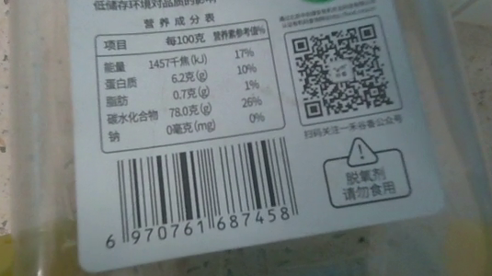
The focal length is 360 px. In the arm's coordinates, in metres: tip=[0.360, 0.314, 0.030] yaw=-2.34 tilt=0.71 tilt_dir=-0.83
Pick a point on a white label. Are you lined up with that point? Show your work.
White label: pixel (248, 114)
Where the gripper would land, going straight down: (260, 238)
Offset right in the image ~ -0.003 m
Offset up in the image ~ 0.025 m
Image right, in the arm's axes = (cos(yaw), sin(yaw)) = (cos(-2.34), sin(-2.34)) = (-0.696, -0.718)
Image up, in the arm's axes = (-sin(yaw), cos(yaw)) = (0.718, -0.696)
Move = offset right * image right + offset up * image up = -0.003 * (-0.696, -0.718) + 0.025 * (0.718, -0.696) = (0.020, -0.015) m
New position = tip + move = (0.360, 0.314) + (0.020, -0.015) = (0.380, 0.299) m
Distance to move = sqrt(0.020**2 + (-0.015)**2) = 0.025 m
Lined up (within 0.02 m)? 0.025 >= 0.02, so no
